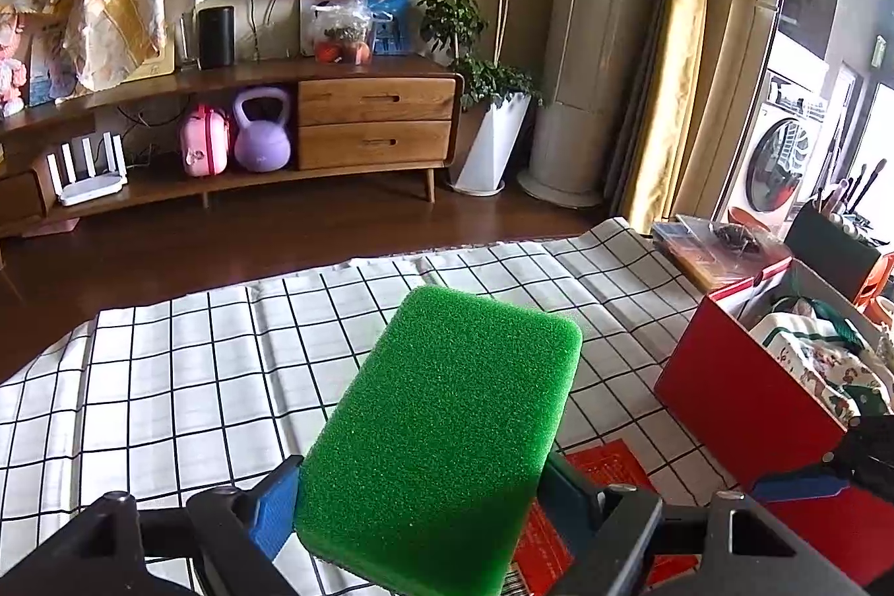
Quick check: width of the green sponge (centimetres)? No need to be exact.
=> 6 centimeters.
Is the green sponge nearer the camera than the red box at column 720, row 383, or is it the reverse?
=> The green sponge.
